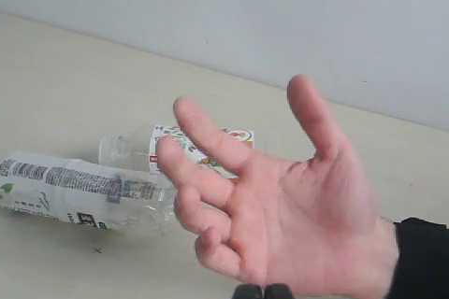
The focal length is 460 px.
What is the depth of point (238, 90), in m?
0.688
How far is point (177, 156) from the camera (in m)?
0.241
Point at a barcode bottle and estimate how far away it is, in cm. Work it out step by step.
Location: (67, 190)
Opposite edges: (65, 222), (77, 160)
Apparent size = √((77 − 65)² + (222 − 160)²) = 63 px
True size ≈ 6.1 cm
Depth = focal length × true size / apparent size = 460 × 6.1 / 63 = 44.5 cm
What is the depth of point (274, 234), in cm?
27.3
